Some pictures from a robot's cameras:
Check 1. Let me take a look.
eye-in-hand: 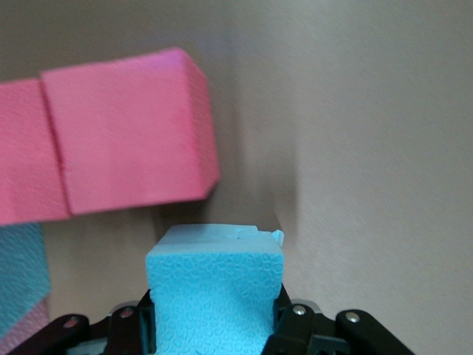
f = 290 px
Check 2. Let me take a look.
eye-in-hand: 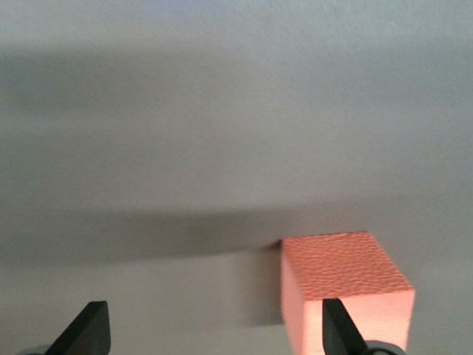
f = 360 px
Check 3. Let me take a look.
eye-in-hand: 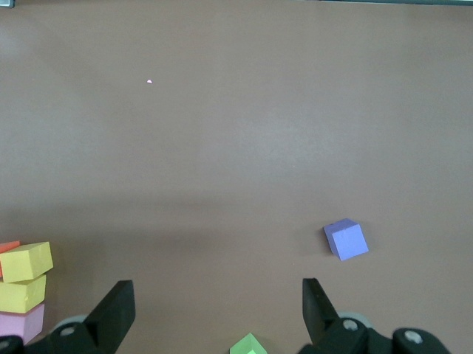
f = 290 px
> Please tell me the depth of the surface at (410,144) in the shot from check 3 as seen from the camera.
Close to 0.612 metres.
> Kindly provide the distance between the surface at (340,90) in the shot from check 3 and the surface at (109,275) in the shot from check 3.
My estimate is 0.645 metres.
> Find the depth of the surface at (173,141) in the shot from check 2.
Looks like 0.205 metres.
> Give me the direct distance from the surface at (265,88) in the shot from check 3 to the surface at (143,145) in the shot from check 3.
I'd say 0.288 metres.
